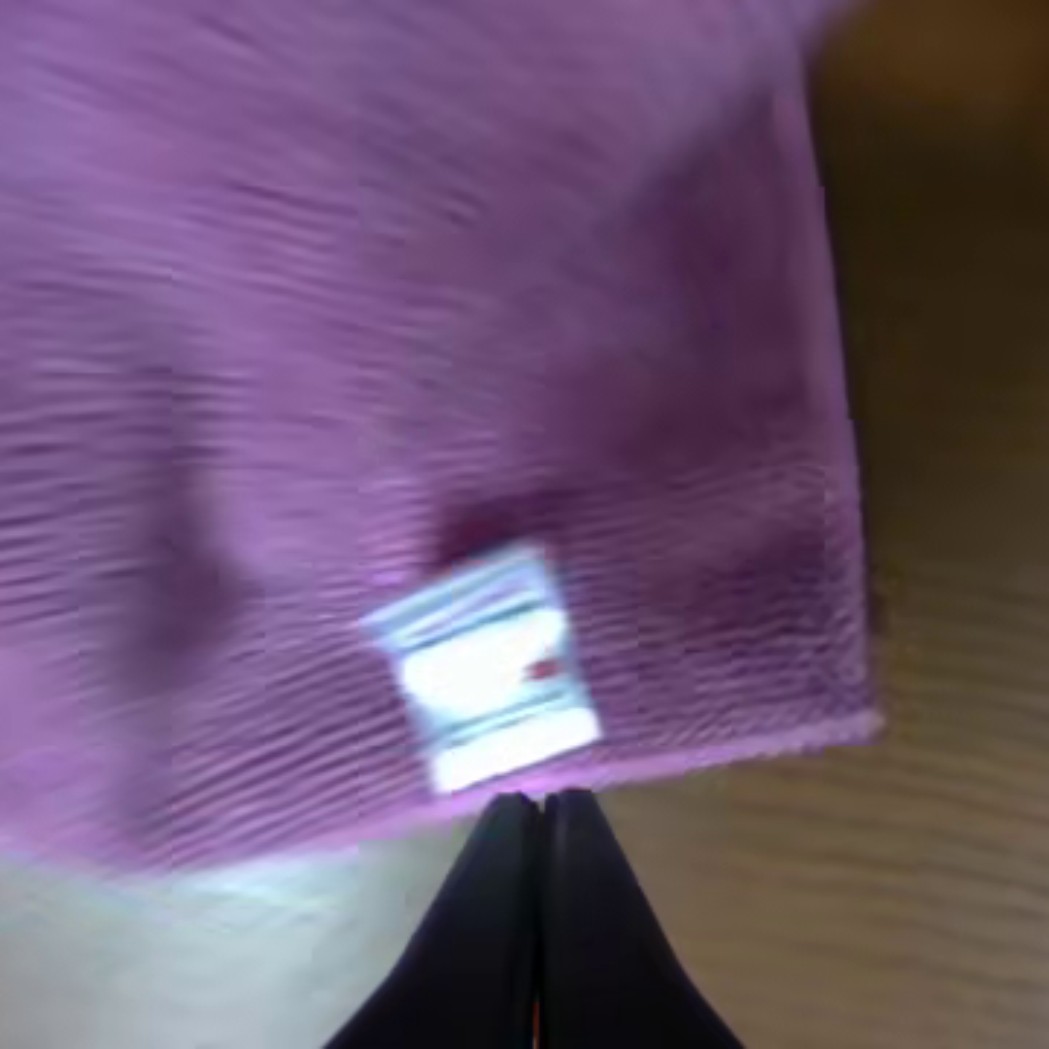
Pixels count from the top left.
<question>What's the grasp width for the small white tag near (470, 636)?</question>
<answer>2.2 cm</answer>
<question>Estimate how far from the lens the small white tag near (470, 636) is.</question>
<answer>12.0 cm</answer>
